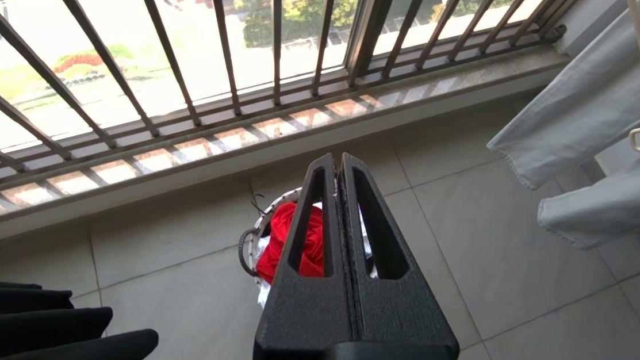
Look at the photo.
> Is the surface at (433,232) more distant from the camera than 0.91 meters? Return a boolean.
true
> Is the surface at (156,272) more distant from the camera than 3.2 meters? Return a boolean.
false
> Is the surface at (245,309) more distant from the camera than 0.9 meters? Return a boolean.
true
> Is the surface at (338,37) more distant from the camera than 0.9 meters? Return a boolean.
true
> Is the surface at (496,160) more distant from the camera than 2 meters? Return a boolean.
false
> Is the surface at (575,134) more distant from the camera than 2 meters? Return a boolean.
false
